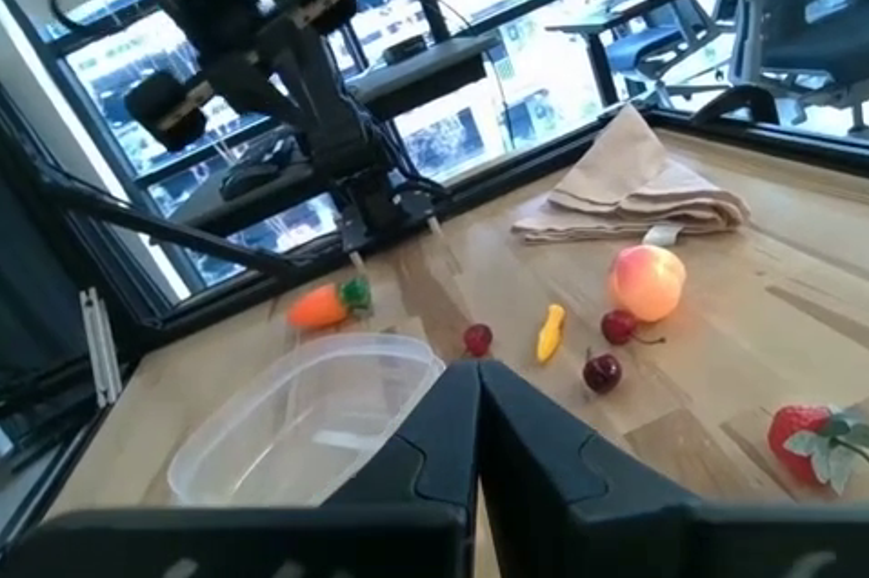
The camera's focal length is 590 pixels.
If the gripper had to move its fingertip point to the yellow pepper, what x, y, z displacement in cm along the camera axes (x forward, y right, z up) would that be?
=> 31.8, 8.4, -1.1
If the gripper had to move its fingertip point to the berry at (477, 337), what x, y, z displacement in cm along the camera axes (x forward, y right, z up) would that be?
=> 33.5, 3.0, -2.1
